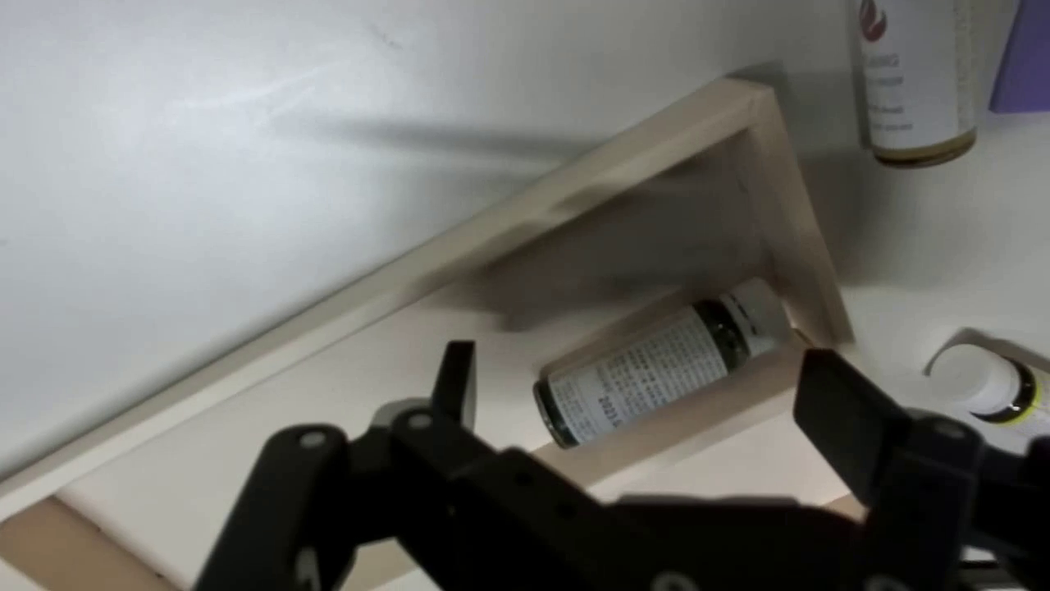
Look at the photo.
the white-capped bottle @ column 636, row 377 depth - 0.18 m
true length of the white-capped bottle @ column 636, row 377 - 0.08 m
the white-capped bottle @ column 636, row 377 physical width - 0.02 m
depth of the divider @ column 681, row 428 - 0.19 m
